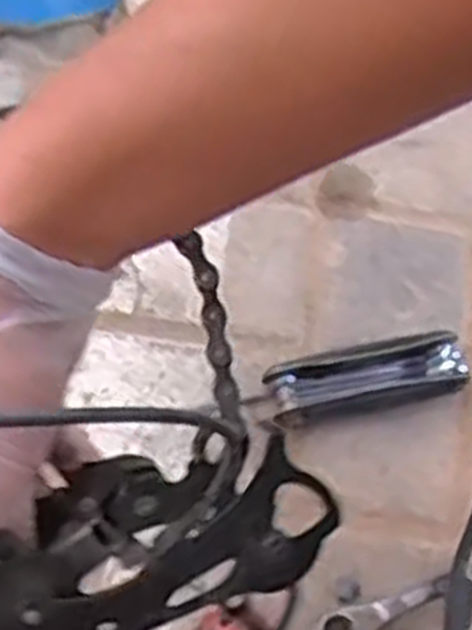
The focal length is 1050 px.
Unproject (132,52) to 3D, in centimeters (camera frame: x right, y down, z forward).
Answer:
(-2.7, -6.6, 27.8)

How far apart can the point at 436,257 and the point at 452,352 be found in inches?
2.91

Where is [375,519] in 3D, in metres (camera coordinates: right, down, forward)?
(0.079, 0.116, 0.593)

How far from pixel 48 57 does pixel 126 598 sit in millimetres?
432

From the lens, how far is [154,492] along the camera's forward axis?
0.35 m

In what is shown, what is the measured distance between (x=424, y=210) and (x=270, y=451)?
358 mm

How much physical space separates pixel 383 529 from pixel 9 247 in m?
0.36

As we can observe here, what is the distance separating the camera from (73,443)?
1.248 ft

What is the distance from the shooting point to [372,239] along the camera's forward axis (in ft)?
2.17

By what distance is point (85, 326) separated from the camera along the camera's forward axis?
312 millimetres

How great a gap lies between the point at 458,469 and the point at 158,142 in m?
0.38

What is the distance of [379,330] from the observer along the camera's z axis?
64.1 cm

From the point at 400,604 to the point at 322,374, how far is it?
13.6 centimetres

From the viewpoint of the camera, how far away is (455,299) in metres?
0.65

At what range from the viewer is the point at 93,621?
1.093 ft

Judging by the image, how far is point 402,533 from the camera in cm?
59.1

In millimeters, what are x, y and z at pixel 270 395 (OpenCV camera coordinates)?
(20, 47, 608)

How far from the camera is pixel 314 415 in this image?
596 mm
